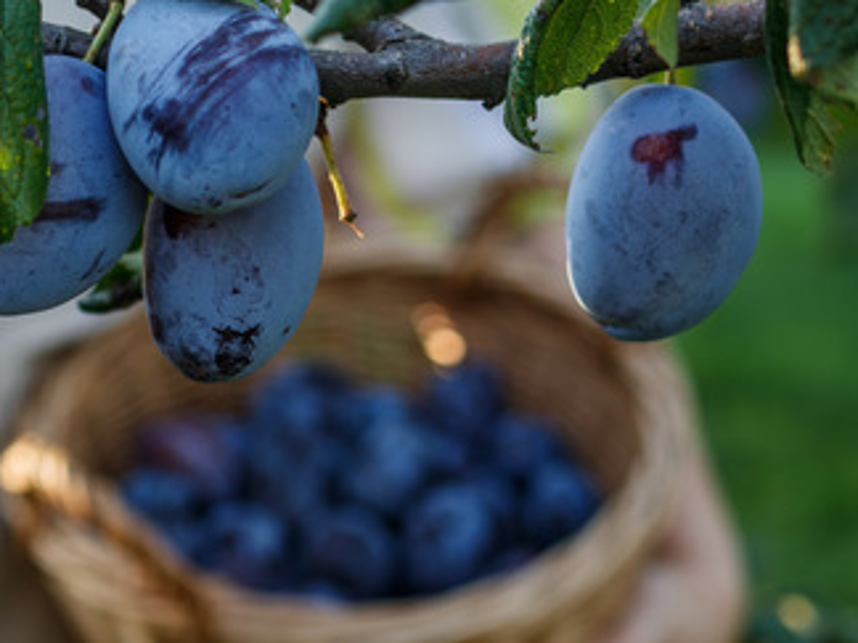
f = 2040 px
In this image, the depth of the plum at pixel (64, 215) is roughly 37 cm.
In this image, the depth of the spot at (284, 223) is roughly 39 cm.
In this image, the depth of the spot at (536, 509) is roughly 94 cm.
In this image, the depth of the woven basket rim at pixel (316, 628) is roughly 72 cm.
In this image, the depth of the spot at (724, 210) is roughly 39 cm.
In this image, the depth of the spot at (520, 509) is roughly 95 cm.
